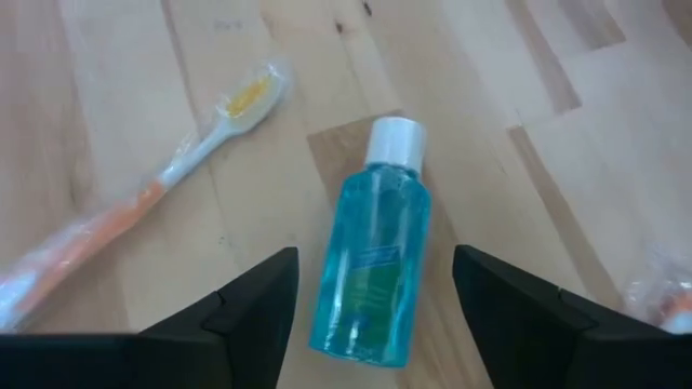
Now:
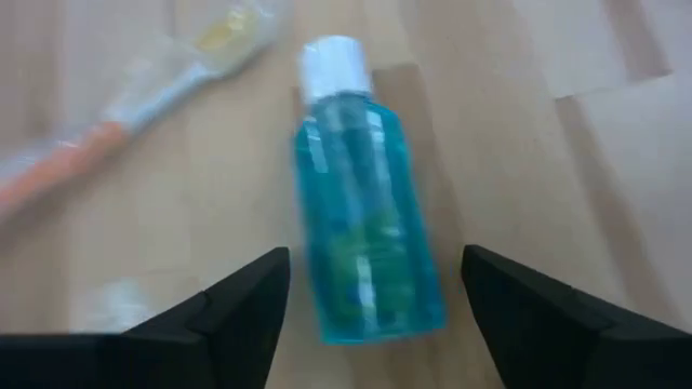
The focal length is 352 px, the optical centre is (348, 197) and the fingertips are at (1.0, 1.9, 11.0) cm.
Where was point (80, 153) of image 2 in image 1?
[131, 211]
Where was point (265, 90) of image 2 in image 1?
[284, 141]
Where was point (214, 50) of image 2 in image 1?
[240, 111]
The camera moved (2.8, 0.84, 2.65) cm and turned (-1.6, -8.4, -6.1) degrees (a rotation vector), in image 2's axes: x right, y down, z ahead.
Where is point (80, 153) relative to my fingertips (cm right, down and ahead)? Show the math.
Match in image 1: (131, 211)
Lens distortion: small
Without the rotation = (131, 211) rotated by (1.6, 8.4, 6.1) degrees = (197, 182)
Disparity in x = 197 − 80 = 117 px
Pixels from centre = 197 − 348 = -151 px
Depth = (focal length × move right − pixels from centre × move ahead) ÷ disparity = (352 × 2.8 − (-151) × 2.65) ÷ 117 = (985.6 − (-400.15)) ÷ 117 = 1385.75 ÷ 117 = 11.8 cm
Right of the camera = (x − centre x) × depth ÷ focal length = (80 − 348) × 11.8 ÷ 352 = -9.0 cm
Down from the camera = (y − centre y) × depth ÷ focal length = (153 − 197) × 11.8 ÷ 352 = -1.5 cm
Offset = (right, down, depth) − fingertips = (-9.0, -1.5, 11.8) − (1.0, 1.9, 11.0) = (-10.0, -3.4, 0.8) cm
Between the fingers? no
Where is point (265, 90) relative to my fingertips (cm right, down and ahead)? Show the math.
Match in image 1: (284, 141)
Lens distortion: small
Without the rotation = (284, 141) rotated by (1.6, 8.4, 6.1) degrees = (343, 128)
Disparity in x = 343 − 265 = 78 px
Pixels from centre = 343 − 348 = -5 px
Depth = (focal length × move right − pixels from centre × move ahead) ÷ disparity = (352 × 2.8 − (-5) × 2.65) ÷ 78 = (985.6 − (-13.25)) ÷ 78 = 998.85 ÷ 78 = 12.8 cm
Right of the camera = (x − centre x) × depth ÷ focal length = (265 − 348) × 12.8 ÷ 352 = -3.0 cm
Down from the camera = (y − centre y) × depth ÷ focal length = (90 − 197) × 12.8 ÷ 352 = -3.9 cm
Offset = (right, down, depth) − fingertips = (-3.0, -3.9, 12.8) − (1.0, 1.9, 11.0) = (-4.0, -5.8, 1.8) cm
Between the fingers? no
